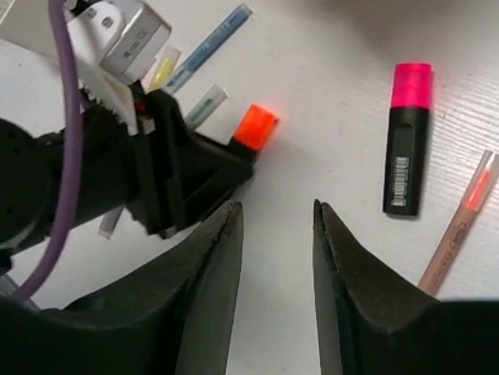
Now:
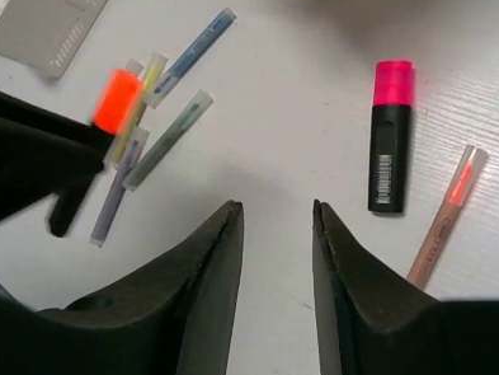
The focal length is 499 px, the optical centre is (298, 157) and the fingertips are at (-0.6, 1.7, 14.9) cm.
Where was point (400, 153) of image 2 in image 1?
[417, 155]
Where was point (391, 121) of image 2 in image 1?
[409, 123]
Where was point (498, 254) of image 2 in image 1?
out of view
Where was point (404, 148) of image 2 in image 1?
[421, 151]
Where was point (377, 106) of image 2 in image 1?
[395, 107]
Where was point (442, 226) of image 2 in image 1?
[458, 231]
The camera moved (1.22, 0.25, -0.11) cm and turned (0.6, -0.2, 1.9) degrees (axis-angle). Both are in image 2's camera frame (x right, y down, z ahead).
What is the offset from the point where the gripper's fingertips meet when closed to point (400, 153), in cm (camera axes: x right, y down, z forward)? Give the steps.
Same point in image 1: (417, 155)
Lens distortion: small
With the camera's turn undone = (417, 155) rotated by (-0.6, 0.2, -1.9) degrees = (419, 156)
Disparity in x = 419 - 400 = 19 px
Pixels from centre = 419 - 298 = 121 px
Depth = (focal length * move right - pixels from centre * move ahead) / disparity = (499 * 1.22 - 121 * (-0.11)) / 19 = (608.78 - (-13.31)) / 19 = 622.09 / 19 = 32.7 cm
Right of the camera = (x - centre x) * depth / focal length = (400 - 298) * 32.7 / 499 = 6.7 cm
Down from the camera = (y - centre y) * depth / focal length = (153 - 157) * 32.7 / 499 = -0.3 cm
Offset = (right, down, depth) - fingertips = (6.7, -0.3, 32.7) - (-0.6, 1.7, 14.9) = (7.3, -2.0, 17.8) cm
If I closed now, would that point be between the fingertips? no
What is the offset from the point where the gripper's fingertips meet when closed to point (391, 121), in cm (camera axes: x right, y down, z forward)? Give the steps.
Same point in image 1: (409, 123)
Lens distortion: small
With the camera's turn undone = (409, 123) rotated by (-0.6, 0.2, -1.9) degrees = (410, 125)
Disparity in x = 410 - 391 = 19 px
Pixels from centre = 410 - 298 = 112 px
Depth = (focal length * move right - pixels from centre * move ahead) / disparity = (499 * 1.22 - 112 * (-0.11)) / 19 = (608.78 - (-12.32)) / 19 = 621.1 / 19 = 32.7 cm
Right of the camera = (x - centre x) * depth / focal length = (391 - 298) * 32.7 / 499 = 6.1 cm
Down from the camera = (y - centre y) * depth / focal length = (121 - 157) * 32.7 / 499 = -2.4 cm
Offset = (right, down, depth) - fingertips = (6.1, -2.4, 32.7) - (-0.6, 1.7, 14.9) = (6.7, -4.1, 17.8) cm
If I closed now, would that point be between the fingertips? no
